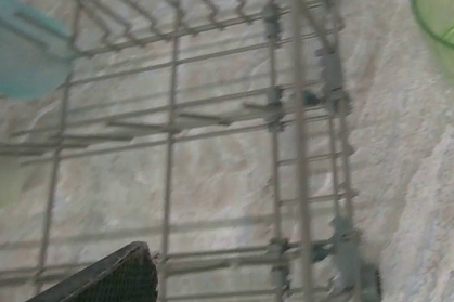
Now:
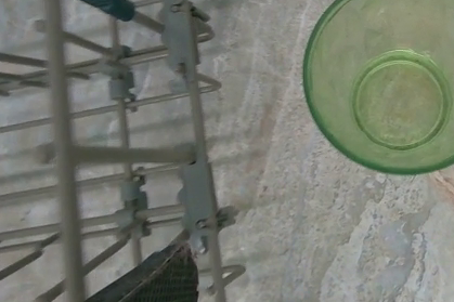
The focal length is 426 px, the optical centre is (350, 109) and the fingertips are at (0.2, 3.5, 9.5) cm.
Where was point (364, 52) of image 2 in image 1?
[448, 9]
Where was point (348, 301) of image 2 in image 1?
[429, 201]
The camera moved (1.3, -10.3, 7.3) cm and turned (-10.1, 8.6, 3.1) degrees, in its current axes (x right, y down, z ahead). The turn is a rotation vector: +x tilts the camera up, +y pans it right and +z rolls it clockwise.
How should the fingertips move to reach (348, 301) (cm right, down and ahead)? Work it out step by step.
Same point in image 1: (429, 201)
Lens distortion: small
Without the rotation = (429, 201) rotated by (10.1, -8.6, -3.1) degrees = (366, 121)
Parallax in y = 121 − 301 = -180 px
Pixels from centre = 121 − 109 = 12 px
Depth = (focal length × move down − pixels from centre × move ahead) / parallax = (426 × (-10.3) − 12 × 7.3) / (-180) = (-4387.8 − 87.6) / (-180) = -4475.4 / (-180) = 24.9 cm
Right of the camera = (x − centre x) × depth / focal length = (348 − 350) × 24.9 / 426 = -0.1 cm
Down from the camera = (y − centre y) × depth / focal length = (301 − 109) × 24.9 / 426 = 11.2 cm
From the fingertips = (right, down, depth) − fingertips = (-0.1, 11.2, 24.9) − (0.2, 3.5, 9.5) = (-0.3, 7.7, 15.4) cm
Is that point where the fingertips would close? no
